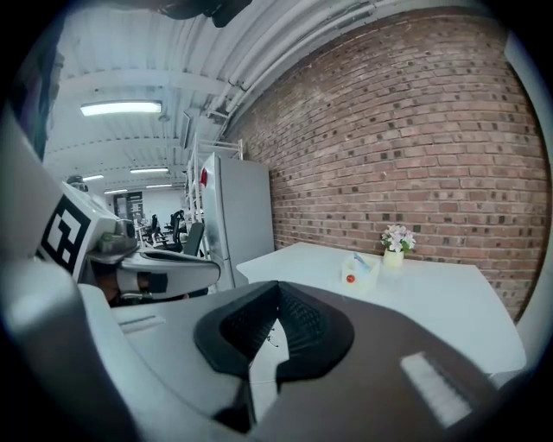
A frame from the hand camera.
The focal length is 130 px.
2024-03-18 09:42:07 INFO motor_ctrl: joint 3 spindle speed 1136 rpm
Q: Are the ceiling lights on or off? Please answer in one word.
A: On
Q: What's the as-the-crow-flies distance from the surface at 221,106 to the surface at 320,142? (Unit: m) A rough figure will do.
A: 1.57m
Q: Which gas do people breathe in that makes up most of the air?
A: Nitrogen
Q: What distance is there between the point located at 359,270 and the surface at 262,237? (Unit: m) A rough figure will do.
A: 0.92m
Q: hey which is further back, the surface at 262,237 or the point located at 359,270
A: the surface at 262,237
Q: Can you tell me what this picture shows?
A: A fisheye view of a workspace with a white table holding a pot of flowers by a brick wall, a tall silver fridge-like cabinet, and office chairs in the background.
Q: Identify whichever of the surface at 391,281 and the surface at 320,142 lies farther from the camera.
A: the surface at 320,142
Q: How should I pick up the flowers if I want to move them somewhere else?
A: Hold them by the pot, keep it upright, and avoid squeezing the petals.
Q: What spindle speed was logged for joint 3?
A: The logged spindle speed was 1136 rpm.
